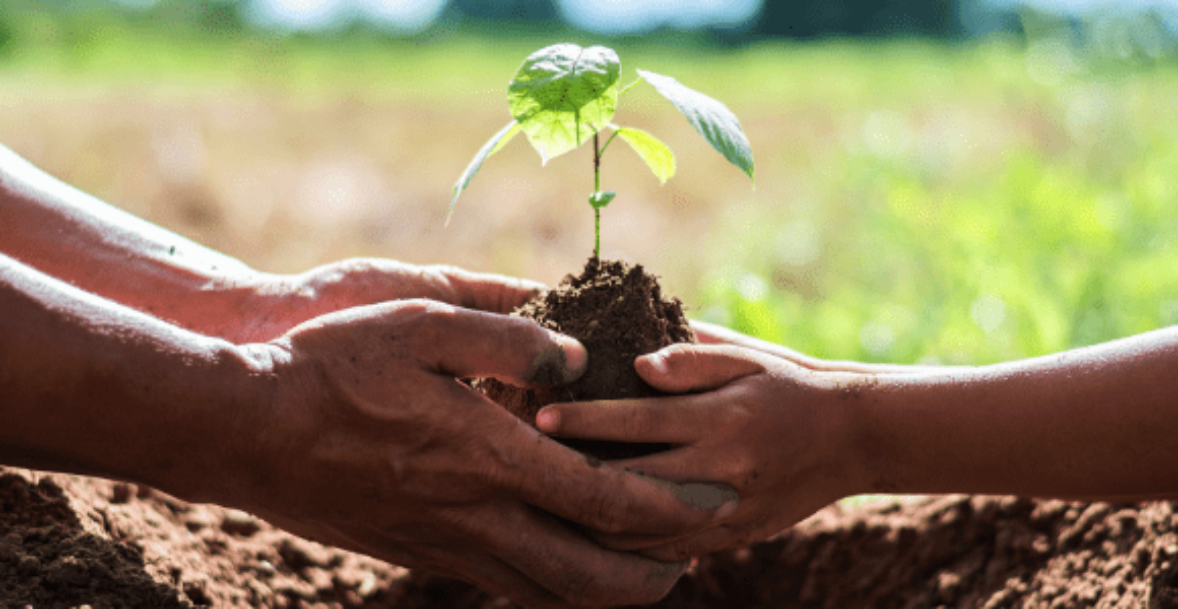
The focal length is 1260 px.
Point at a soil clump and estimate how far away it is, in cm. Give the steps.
Position in the image: (608, 340)
Endpoints: (533, 425), (646, 273)
Size in the image = sqrt((646 - 533)^2 + (425 - 273)^2) = 189 px
Physical size: about 8.0 cm
Distance = focal length * physical size / size in the image = 1260 * 8.0 / 189 = 53.3 cm
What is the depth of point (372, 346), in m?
0.461
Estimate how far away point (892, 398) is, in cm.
50.8
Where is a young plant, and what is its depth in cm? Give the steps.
Position in the image: (590, 106)
Endpoints: (508, 106), (744, 134)
Size in the image = sqrt((744 - 508)^2 + (134 - 106)^2) = 238 px
Physical size: about 9.4 cm
Distance = focal length * physical size / size in the image = 1260 * 9.4 / 238 = 49.8 cm
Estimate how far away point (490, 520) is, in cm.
47.9
